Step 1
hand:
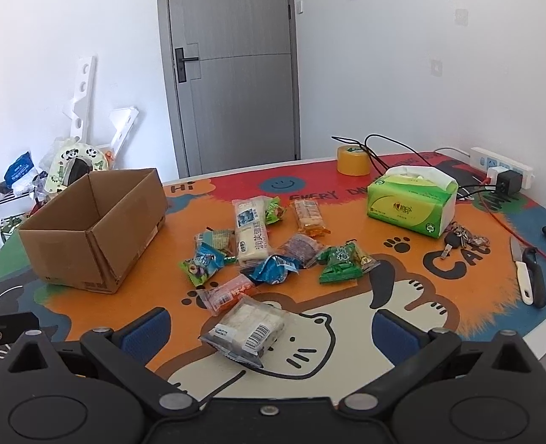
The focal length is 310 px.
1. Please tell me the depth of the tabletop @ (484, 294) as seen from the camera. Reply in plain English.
The estimated depth of the tabletop @ (484, 294) from the camera is 336 millimeters.
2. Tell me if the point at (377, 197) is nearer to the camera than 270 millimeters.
no
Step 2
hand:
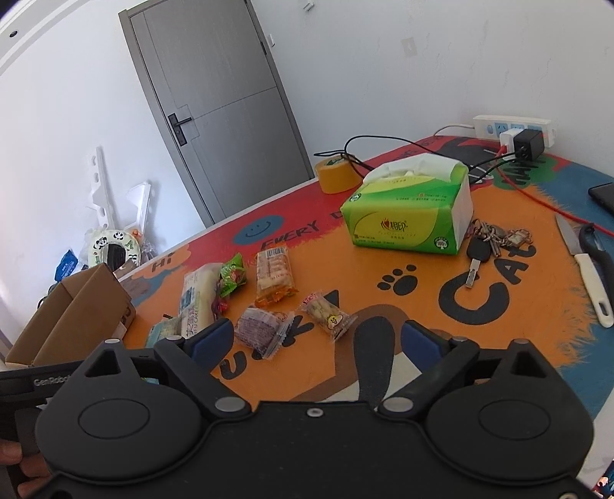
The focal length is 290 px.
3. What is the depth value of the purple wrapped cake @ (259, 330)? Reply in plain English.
Measured from the camera, the purple wrapped cake @ (259, 330) is 254 millimeters away.
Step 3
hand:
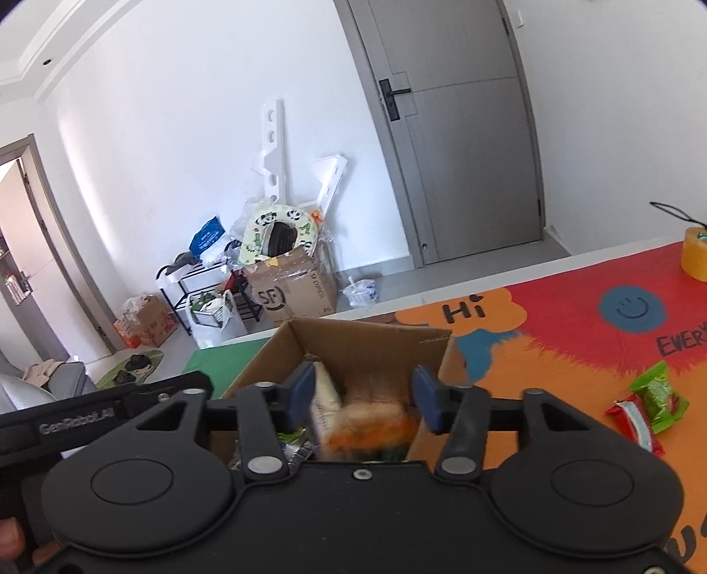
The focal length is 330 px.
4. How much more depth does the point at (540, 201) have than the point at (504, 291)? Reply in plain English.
Taking the point at (504, 291) as the reference, the point at (540, 201) is farther away by 1317 millimeters.
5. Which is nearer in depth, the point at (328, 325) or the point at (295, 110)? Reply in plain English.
Of the two, the point at (328, 325) and the point at (295, 110), the one nearest the camera is the point at (328, 325).
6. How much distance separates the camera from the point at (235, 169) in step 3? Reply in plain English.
From the lens, the point at (235, 169) in step 3 is about 1726 millimeters away.
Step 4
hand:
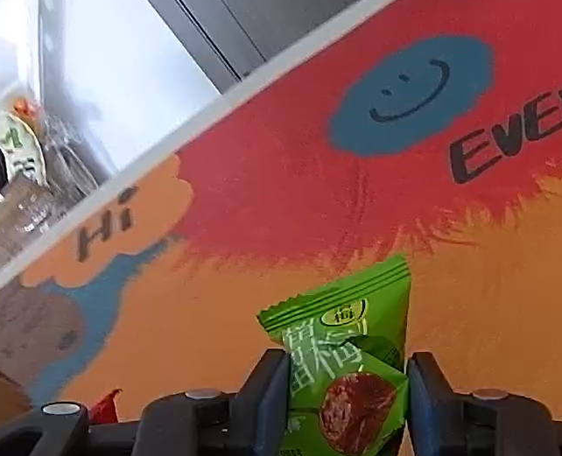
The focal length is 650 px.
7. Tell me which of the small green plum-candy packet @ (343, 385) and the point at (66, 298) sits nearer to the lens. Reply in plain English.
Of the point at (66, 298) and the small green plum-candy packet @ (343, 385), the one nearer the lens is the small green plum-candy packet @ (343, 385).
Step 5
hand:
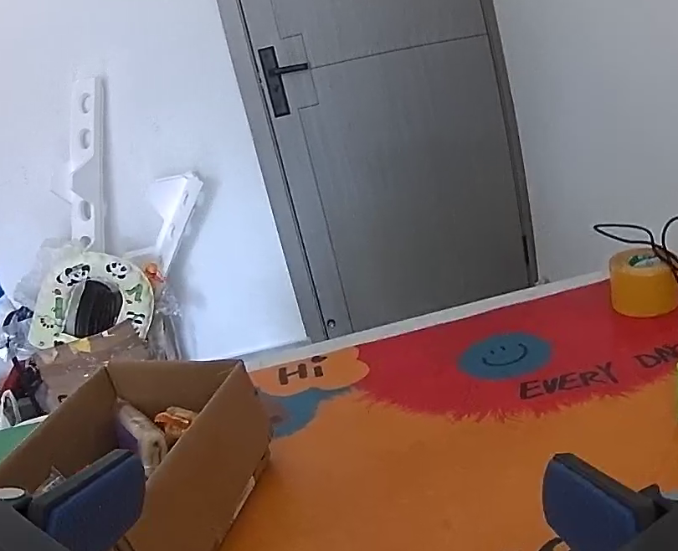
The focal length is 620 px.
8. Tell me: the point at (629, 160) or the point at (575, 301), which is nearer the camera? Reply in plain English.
Comparing the point at (629, 160) with the point at (575, 301), the nearer to the camera is the point at (575, 301).
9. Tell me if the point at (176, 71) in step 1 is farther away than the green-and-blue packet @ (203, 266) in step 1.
yes
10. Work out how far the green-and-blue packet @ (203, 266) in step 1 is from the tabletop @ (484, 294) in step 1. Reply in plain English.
The 3D distance between the green-and-blue packet @ (203, 266) in step 1 and the tabletop @ (484, 294) in step 1 comes to 369 millimeters.
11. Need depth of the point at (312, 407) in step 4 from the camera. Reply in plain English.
The distance between the lens and the point at (312, 407) in step 4 is 137 millimeters.
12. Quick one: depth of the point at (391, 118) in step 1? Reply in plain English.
The depth of the point at (391, 118) in step 1 is 1129 millimeters.
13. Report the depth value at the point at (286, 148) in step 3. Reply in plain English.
The camera sees the point at (286, 148) in step 3 at a depth of 1661 millimeters.
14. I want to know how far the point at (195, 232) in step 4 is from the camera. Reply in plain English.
The camera is separated from the point at (195, 232) in step 4 by 364 millimeters.
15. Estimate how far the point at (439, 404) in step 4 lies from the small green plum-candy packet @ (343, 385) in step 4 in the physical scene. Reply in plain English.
The direct distance between the small green plum-candy packet @ (343, 385) in step 4 and the point at (439, 404) in step 4 works out to 35 millimeters.
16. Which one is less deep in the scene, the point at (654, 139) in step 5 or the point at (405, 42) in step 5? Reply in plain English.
Weighing the point at (654, 139) in step 5 against the point at (405, 42) in step 5 for camera distance, the nearer is the point at (654, 139) in step 5.
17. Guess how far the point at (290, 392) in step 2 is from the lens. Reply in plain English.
Judging by eye, the point at (290, 392) in step 2 is 213 millimeters from the camera.
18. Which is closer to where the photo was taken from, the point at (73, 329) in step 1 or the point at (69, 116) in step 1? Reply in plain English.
Of the point at (73, 329) in step 1 and the point at (69, 116) in step 1, the camera is closer to the point at (73, 329) in step 1.
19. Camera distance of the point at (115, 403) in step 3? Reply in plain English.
The image puts the point at (115, 403) in step 3 at a depth of 103 millimeters.
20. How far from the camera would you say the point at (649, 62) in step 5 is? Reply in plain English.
The depth of the point at (649, 62) in step 5 is 1117 millimeters.
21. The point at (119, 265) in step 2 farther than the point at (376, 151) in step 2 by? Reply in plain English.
Measured from the camera, the point at (119, 265) in step 2 sits behind the point at (376, 151) in step 2 by 458 millimeters.
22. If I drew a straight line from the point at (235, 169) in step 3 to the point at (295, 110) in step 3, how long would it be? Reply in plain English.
The point at (235, 169) in step 3 and the point at (295, 110) in step 3 sit about 492 millimeters from each other.
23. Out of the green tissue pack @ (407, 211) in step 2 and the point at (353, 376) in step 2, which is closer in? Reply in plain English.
Weighing the green tissue pack @ (407, 211) in step 2 against the point at (353, 376) in step 2 for camera distance, the nearer is the point at (353, 376) in step 2.
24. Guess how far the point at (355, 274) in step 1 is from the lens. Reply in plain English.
Looking through the camera, the point at (355, 274) in step 1 is about 373 millimeters away.
